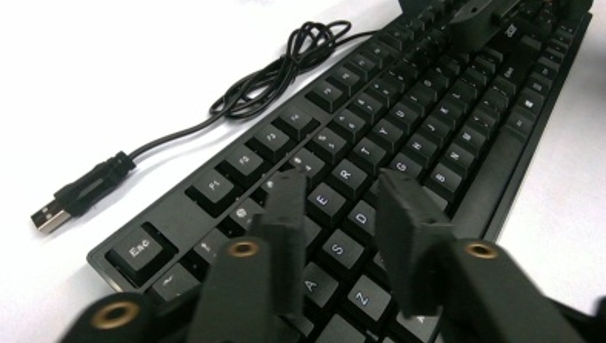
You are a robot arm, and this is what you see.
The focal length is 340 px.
> In the actual world, the loose USB plug at (53, 217) is how far from the letter keys at (348, 176)?
5.2 inches
> Has the loose USB plug at (53, 217) got more than 10 inches of space between it and the camera?
no
> Based on this photo, what's the distance between the spot at (412, 254) and the spot at (368, 28)?
9.6 inches
> Find which of the spot at (380, 277) and the letter keys at (348, 176) lies farther from the camera.
the letter keys at (348, 176)
> How far into the scene is the spot at (60, 169), counting from the camera?
6.6 inches
> Am I right that the spot at (412, 254) is closer to the camera than the spot at (368, 28), or not?
yes
